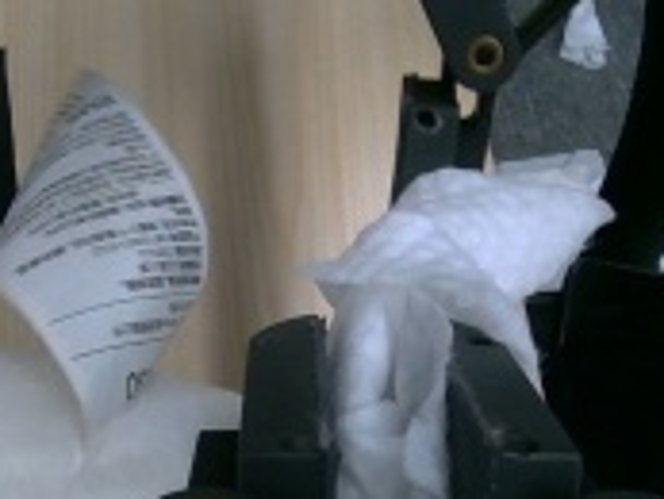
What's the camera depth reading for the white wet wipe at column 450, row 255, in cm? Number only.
9.7
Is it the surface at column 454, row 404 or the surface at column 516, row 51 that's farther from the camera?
surface at column 516, row 51
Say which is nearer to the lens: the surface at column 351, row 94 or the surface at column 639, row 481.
surface at column 351, row 94
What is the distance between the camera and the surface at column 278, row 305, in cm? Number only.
23.4
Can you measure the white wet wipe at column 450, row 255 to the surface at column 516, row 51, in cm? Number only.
4.1
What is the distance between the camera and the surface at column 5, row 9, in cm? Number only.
26.6
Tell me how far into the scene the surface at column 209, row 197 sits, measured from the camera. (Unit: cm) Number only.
24.6
